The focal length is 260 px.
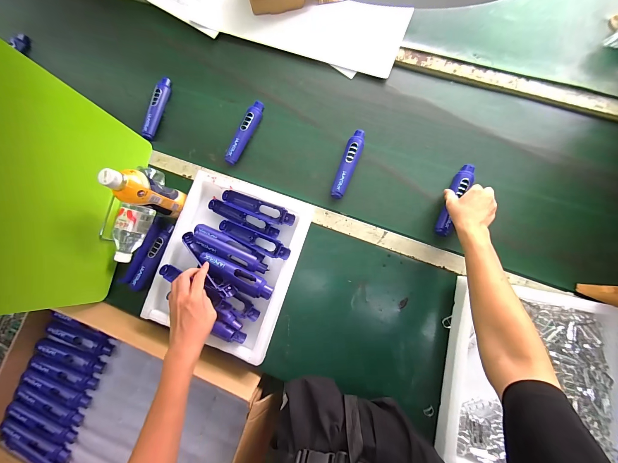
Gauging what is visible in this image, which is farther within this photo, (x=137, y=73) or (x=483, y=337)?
(x=137, y=73)

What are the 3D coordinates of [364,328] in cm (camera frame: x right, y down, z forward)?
(12.1, 21.0, 57.0)

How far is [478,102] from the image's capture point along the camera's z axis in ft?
2.046

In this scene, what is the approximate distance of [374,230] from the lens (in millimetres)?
599

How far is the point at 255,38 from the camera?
705 mm

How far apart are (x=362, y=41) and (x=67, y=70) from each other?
83.3cm

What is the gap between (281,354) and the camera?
0.578 m

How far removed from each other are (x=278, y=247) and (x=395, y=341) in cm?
32.2

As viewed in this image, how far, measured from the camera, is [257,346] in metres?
0.553

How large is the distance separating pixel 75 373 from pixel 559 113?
1271 mm

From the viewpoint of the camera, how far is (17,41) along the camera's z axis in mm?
735

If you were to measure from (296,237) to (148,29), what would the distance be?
742mm

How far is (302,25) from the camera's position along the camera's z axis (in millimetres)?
694

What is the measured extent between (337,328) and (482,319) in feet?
0.937

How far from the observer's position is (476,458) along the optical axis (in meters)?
0.482

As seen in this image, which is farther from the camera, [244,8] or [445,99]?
[244,8]

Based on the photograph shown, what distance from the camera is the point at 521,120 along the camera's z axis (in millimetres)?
602

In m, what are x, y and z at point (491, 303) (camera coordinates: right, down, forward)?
(0.266, 0.105, 0.382)

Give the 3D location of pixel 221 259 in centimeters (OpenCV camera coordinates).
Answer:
(-18.8, 6.1, 56.3)

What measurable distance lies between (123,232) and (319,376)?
0.549 meters

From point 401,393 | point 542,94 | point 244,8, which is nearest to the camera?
point 401,393

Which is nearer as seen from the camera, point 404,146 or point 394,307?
point 394,307

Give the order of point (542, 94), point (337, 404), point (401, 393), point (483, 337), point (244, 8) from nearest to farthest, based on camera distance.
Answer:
1. point (483, 337)
2. point (337, 404)
3. point (401, 393)
4. point (542, 94)
5. point (244, 8)
